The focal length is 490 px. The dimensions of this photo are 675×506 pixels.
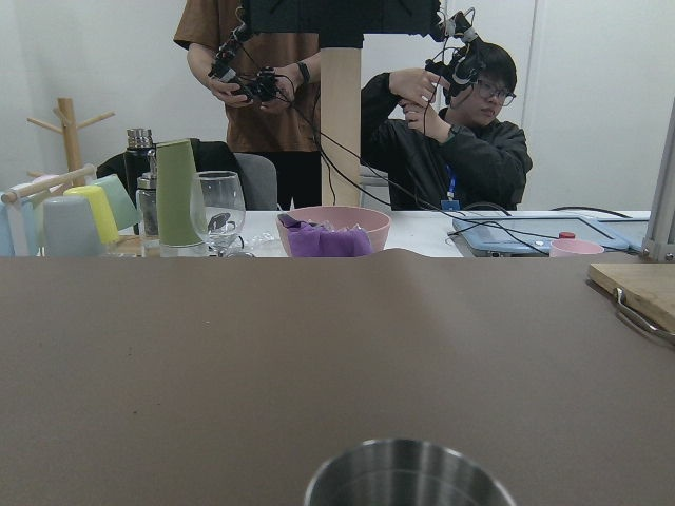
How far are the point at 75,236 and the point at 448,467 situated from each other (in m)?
0.603

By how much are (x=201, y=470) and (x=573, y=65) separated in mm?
2631

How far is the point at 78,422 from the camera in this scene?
12.42 inches

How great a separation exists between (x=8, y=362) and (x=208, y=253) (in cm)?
37.8

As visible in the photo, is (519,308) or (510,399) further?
(519,308)

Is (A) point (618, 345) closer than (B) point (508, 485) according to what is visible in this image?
No

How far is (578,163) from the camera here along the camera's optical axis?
2528 mm

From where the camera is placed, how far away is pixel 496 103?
59.98 inches

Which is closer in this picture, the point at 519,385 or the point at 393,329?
the point at 519,385

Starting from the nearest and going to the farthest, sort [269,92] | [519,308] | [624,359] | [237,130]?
[624,359]
[519,308]
[269,92]
[237,130]

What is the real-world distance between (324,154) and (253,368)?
2.826ft

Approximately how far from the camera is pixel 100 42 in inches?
87.79

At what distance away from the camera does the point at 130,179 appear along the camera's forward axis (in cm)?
103.4

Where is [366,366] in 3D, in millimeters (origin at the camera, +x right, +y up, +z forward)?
(22, -86, 382)

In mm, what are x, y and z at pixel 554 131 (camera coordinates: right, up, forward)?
(1090, 629, 2472)

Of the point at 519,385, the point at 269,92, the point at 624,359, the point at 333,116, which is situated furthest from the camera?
the point at 269,92

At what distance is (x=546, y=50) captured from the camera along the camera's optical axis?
92.23 inches

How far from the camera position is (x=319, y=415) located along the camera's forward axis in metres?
0.324

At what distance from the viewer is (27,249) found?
26.97 inches

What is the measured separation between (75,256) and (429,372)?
54.1 centimetres

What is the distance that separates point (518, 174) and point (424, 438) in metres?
1.214

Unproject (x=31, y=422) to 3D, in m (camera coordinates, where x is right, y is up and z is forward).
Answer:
(-0.198, -0.108, 0.315)

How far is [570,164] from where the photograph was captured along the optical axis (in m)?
2.530
